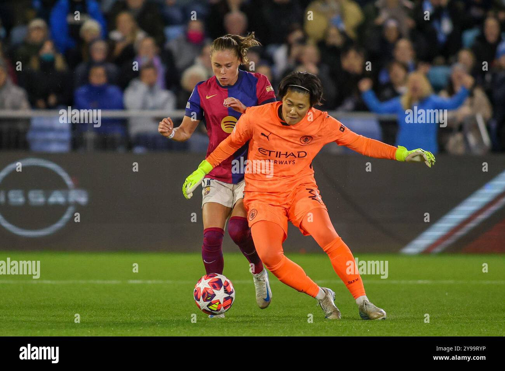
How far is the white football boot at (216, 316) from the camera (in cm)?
652.3
